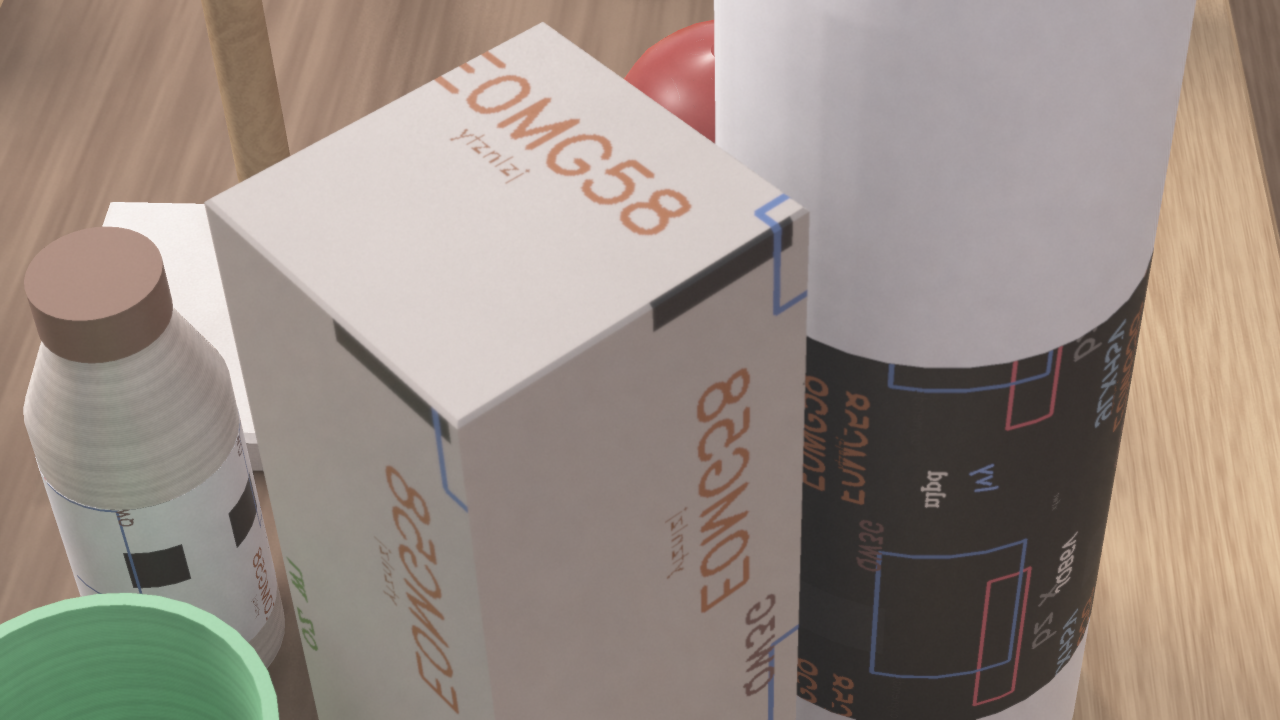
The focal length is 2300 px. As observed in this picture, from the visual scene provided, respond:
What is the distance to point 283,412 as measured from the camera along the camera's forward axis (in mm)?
403

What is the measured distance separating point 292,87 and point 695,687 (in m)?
0.366

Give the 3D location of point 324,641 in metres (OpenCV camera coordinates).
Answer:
(-0.062, 0.056, 0.453)

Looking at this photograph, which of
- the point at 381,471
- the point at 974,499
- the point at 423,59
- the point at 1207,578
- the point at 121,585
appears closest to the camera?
the point at 381,471

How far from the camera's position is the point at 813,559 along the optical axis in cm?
48.5

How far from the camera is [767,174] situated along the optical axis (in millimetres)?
422

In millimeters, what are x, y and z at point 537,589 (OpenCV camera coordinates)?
(-17, 38, 382)

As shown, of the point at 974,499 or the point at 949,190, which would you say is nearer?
the point at 949,190

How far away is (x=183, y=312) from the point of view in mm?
653

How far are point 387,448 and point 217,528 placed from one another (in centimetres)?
17.8

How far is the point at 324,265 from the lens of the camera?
36.9cm

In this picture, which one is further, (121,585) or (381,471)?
(121,585)

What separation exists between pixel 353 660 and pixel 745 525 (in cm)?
8.4

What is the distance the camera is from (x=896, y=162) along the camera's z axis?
399 mm

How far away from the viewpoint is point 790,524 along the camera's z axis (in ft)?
1.406

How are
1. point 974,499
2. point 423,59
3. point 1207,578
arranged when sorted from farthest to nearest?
point 423,59
point 1207,578
point 974,499

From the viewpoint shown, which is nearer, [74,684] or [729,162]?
[729,162]

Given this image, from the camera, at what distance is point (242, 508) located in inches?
21.45

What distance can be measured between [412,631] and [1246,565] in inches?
10.79

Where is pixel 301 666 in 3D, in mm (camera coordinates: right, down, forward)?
(-86, 78, 582)

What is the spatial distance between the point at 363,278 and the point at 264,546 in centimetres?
21.3

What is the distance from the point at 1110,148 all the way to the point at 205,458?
0.736 ft

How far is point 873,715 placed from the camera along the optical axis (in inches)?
20.22
